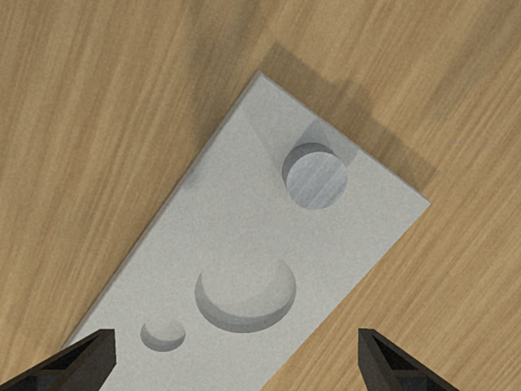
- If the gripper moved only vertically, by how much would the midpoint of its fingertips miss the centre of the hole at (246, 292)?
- Roughly 0.6in.
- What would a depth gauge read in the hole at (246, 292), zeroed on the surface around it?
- Roughly 0.2in.
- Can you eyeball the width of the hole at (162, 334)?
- Roughly 0.7in.
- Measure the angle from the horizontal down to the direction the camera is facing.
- Roughly 67 degrees.
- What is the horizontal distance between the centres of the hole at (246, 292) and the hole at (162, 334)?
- Roughly 1.5in.
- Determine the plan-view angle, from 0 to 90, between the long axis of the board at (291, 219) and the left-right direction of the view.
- Roughly 53 degrees.
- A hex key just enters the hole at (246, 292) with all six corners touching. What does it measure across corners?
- Roughly 1.6in.
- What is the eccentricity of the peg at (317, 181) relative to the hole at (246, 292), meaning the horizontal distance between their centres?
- Roughly 2.2in.
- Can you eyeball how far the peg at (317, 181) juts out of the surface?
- Roughly 0.5in.
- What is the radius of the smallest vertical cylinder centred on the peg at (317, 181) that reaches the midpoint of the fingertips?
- Roughly 1.8in.
